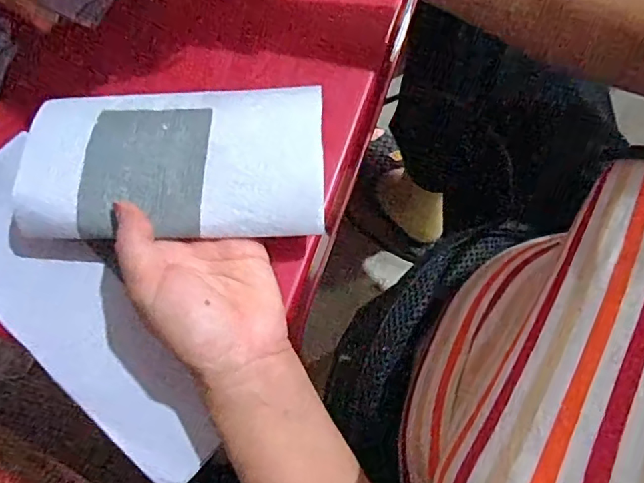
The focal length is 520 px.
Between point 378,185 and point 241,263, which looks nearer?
point 241,263

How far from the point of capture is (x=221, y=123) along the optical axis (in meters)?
0.322

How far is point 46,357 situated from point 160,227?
0.349 feet

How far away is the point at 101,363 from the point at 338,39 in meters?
0.284

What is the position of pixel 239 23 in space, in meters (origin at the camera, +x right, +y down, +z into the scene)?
(-0.062, -0.161, 0.391)

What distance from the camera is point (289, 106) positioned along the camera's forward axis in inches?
12.97

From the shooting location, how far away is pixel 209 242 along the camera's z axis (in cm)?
30.6

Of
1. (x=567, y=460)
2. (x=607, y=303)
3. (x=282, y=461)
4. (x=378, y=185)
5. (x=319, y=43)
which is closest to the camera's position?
(x=567, y=460)

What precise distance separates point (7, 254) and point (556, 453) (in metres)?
0.325

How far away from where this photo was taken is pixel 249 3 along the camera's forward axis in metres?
0.384

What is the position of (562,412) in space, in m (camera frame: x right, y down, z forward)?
(0.082, 0.059, 0.175)

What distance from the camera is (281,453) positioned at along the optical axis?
0.255 meters

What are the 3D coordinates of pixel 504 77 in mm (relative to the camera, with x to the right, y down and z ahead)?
(151, -136, 440)

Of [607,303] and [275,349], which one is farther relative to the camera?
[275,349]

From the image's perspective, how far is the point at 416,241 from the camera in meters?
0.812

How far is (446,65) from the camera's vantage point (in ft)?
1.500

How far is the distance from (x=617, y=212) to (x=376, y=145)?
0.665 meters

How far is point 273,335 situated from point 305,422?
49 millimetres

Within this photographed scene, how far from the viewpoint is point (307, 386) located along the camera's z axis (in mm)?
281

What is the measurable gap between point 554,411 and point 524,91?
0.330 metres

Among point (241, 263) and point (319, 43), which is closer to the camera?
point (241, 263)

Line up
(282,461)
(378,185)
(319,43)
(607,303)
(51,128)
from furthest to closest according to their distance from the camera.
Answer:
(378,185), (319,43), (51,128), (282,461), (607,303)

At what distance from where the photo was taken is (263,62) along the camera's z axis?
372mm
